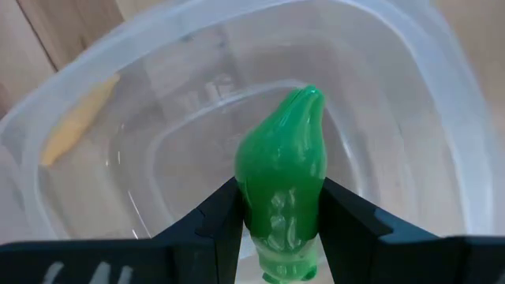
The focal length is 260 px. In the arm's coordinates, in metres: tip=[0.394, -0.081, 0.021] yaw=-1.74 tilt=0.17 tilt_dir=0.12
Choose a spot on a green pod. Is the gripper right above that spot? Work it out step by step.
Green pod: at (282, 189)
Spot straight below the gripper: (281, 187)
Offset right in the picture ≈ -0.001 m
Offset up in the picture ≈ 0.008 m
Picture right, in the arm's axes = (cos(yaw), sin(yaw)) = (cos(-1.74), sin(-1.74)) = (-0.168, -0.986)
Picture up, in the arm's axes = (-sin(yaw), cos(yaw)) = (0.986, -0.168)
Move = offset right * picture right + offset up * picture up = -0.001 * (-0.168, -0.986) + 0.008 * (0.986, -0.168) = (0.008, 0.000) m
Target = tip + move = (0.394, -0.081) + (0.008, 0.000) = (0.402, -0.081) m
Distance to move = sqrt(0.008^2 + 0.000^2) = 0.008 m
Lined up (within 0.02 m)? 0.008 < 0.02, so yes
